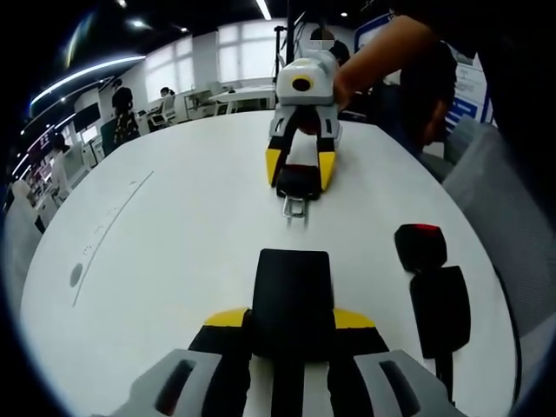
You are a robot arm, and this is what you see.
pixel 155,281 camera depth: 13.7 centimetres.
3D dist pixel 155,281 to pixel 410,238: 24.2 centimetres.
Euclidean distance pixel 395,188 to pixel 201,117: 465.2 centimetres.
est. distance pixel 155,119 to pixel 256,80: 228.2 centimetres.
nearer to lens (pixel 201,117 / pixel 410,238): Pixel 410,238.
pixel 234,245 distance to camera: 16.9 centimetres.
